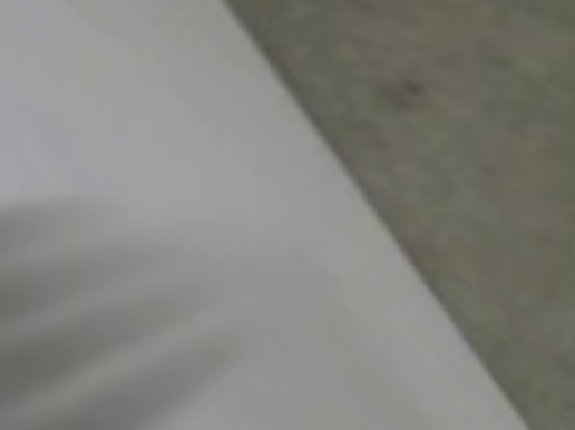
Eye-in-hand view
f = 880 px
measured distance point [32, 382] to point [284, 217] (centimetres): 25.6
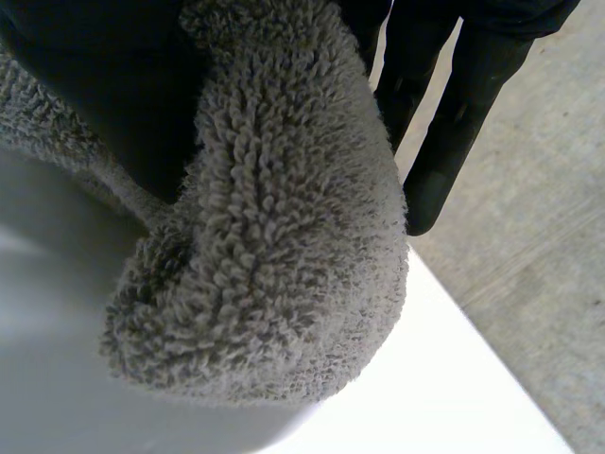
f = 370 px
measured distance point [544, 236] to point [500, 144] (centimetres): 16.9
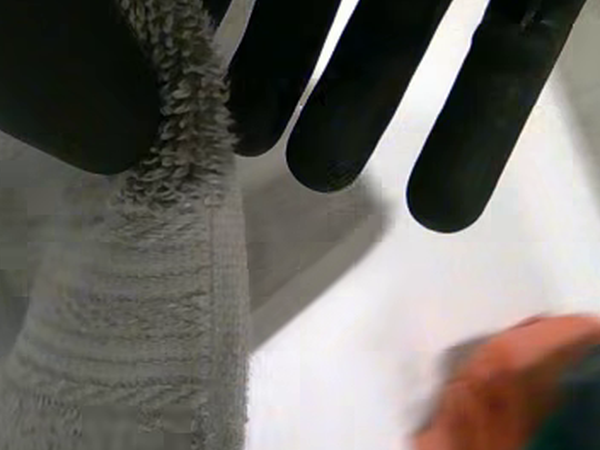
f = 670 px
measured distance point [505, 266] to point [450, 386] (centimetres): 14.8
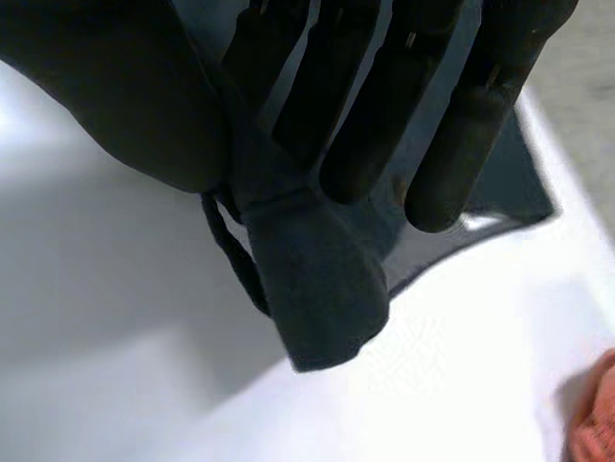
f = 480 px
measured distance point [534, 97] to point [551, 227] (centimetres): 24.0
